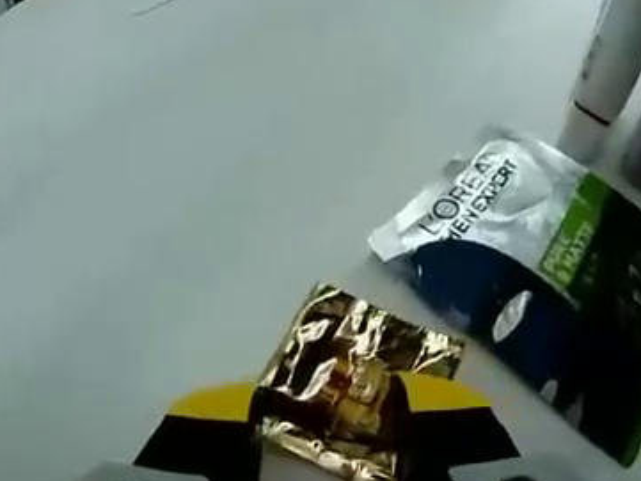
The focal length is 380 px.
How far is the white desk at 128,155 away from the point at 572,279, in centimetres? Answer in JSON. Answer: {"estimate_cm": 24.2}
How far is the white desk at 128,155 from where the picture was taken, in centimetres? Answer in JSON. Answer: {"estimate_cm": 19.9}
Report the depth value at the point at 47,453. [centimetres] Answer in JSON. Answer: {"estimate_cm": 11.1}
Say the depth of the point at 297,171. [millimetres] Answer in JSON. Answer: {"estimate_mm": 183}
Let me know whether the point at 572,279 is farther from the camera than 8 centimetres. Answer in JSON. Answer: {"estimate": true}
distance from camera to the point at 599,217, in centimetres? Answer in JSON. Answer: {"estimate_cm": 15.0}
